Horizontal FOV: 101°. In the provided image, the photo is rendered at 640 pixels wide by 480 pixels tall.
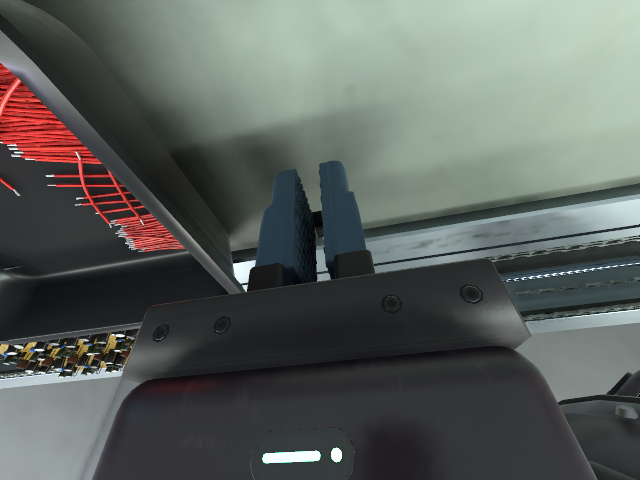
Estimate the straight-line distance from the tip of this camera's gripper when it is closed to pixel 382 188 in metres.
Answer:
0.049

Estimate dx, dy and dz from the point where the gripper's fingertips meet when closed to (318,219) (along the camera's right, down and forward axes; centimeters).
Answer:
(0.1, 1.1, 1.0)

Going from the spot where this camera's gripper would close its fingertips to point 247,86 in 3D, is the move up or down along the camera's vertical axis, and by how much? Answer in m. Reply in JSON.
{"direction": "up", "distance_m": 0.044}

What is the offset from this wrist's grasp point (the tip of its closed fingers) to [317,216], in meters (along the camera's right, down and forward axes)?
(0.000, 0.009, 0.008)

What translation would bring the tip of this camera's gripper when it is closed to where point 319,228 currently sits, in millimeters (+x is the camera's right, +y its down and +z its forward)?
(1, 15, 12)

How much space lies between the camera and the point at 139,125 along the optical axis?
11.0 centimetres

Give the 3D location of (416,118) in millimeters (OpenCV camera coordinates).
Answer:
(46, -58, 126)

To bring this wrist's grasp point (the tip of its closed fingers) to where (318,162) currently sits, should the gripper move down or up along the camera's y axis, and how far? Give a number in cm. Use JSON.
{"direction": "up", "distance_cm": 2.1}

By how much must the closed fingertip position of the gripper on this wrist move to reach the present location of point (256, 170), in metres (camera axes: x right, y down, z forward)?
(-0.033, -0.017, 0.015)

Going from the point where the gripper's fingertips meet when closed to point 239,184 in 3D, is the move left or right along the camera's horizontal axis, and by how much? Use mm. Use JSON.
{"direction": "left", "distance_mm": 45}

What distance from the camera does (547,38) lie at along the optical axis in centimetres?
10.3

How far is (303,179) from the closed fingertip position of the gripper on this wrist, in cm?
2.6

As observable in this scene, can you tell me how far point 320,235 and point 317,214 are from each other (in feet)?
0.047

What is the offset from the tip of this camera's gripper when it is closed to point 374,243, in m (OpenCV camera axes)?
(0.040, 0.024, 0.055)

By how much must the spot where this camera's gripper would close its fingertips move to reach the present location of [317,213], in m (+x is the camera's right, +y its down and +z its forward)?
(0.000, 0.008, 0.008)

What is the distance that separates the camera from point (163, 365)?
2.54 inches

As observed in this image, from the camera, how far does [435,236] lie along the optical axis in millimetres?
181

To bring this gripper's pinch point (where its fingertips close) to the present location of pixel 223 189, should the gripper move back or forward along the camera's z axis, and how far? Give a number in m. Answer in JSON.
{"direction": "forward", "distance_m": 0.024}
